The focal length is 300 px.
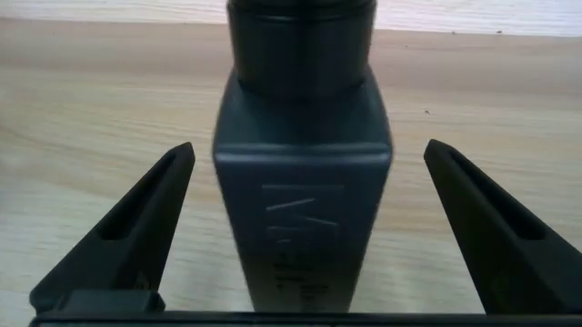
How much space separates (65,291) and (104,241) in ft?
0.044

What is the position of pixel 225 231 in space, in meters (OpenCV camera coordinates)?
(-0.035, 0.037, 0.160)

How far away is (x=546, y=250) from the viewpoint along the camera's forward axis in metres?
0.072

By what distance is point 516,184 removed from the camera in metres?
0.199

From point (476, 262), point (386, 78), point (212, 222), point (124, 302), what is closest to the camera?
point (124, 302)

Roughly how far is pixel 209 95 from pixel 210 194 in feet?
0.382

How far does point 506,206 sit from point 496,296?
0.025 m

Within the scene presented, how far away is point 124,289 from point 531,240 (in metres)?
0.099

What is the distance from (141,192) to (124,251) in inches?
0.89

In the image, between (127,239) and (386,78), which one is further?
(386,78)

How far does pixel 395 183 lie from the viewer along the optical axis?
193 millimetres

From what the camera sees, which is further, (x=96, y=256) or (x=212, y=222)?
(x=212, y=222)

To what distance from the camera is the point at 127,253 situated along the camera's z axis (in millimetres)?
69

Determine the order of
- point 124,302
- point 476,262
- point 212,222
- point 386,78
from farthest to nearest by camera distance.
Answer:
point 386,78
point 212,222
point 476,262
point 124,302

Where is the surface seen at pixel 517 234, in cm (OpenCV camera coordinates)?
(6.3, 2.0, 8.1)

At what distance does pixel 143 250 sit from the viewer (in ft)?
0.249

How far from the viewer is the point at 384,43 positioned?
31.5 cm

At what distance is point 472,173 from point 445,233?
7.7 centimetres

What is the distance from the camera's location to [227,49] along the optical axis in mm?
329

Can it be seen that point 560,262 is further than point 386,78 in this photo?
No

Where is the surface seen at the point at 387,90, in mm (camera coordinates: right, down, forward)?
(92, -69, 281)

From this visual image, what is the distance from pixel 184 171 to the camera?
105 mm

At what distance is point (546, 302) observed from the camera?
0.064 m
